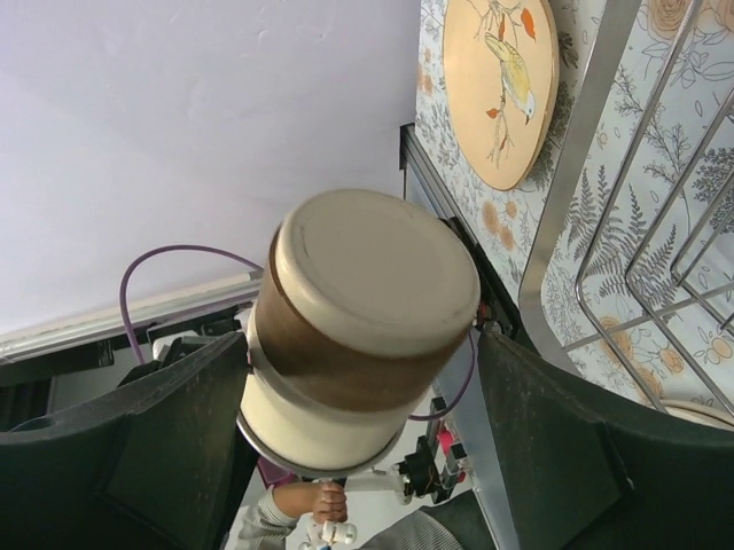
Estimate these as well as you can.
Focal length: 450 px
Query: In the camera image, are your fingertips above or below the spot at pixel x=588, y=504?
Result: above
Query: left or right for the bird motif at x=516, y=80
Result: right
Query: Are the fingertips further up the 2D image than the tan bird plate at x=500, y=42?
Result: no
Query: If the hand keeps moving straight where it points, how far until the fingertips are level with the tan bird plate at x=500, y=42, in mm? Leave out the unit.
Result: 337
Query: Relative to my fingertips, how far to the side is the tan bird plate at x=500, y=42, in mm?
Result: 118 right
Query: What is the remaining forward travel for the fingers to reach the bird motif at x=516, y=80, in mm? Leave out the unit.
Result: 302
